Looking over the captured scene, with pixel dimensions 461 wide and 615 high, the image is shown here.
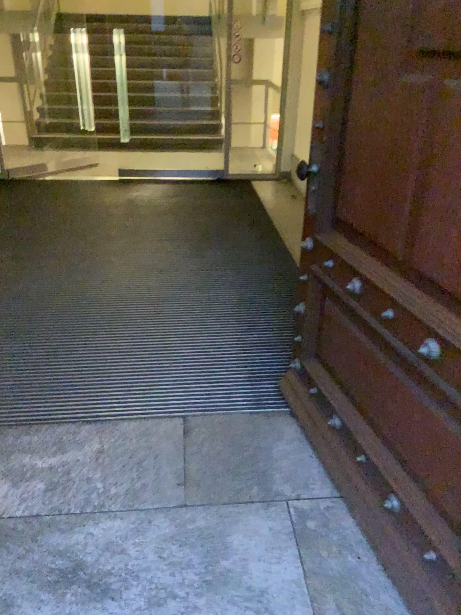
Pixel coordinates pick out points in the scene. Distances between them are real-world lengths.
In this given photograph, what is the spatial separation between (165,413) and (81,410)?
374 millimetres

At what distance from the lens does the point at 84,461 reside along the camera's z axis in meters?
1.99

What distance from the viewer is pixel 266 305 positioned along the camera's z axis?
3.19 m

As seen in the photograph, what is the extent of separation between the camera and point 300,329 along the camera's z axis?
7.50ft

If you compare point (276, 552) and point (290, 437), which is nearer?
point (276, 552)

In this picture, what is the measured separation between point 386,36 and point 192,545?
1658mm

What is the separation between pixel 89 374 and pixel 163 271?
1.26 metres

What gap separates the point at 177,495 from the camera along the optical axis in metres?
1.86

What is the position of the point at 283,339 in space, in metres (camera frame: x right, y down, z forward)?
(0.30, 0.21, 2.86)

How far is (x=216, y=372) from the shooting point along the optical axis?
8.36ft

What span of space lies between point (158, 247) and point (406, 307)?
279 cm

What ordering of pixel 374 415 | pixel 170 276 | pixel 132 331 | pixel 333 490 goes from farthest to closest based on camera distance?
pixel 170 276
pixel 132 331
pixel 333 490
pixel 374 415

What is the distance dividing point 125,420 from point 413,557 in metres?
1.24

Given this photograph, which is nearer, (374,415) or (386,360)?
(386,360)

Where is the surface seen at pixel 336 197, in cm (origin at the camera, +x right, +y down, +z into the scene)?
(39, -38, 186)

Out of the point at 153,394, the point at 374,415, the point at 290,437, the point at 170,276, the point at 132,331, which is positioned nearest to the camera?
the point at 374,415

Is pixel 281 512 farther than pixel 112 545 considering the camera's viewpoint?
Yes

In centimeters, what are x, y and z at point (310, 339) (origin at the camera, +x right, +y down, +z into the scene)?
(35, 17, 222)

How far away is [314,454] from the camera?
205cm

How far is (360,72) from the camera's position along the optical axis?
5.24ft

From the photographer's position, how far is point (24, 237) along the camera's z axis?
4.13 m

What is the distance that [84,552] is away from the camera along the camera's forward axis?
1642mm

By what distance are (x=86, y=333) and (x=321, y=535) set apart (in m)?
1.71
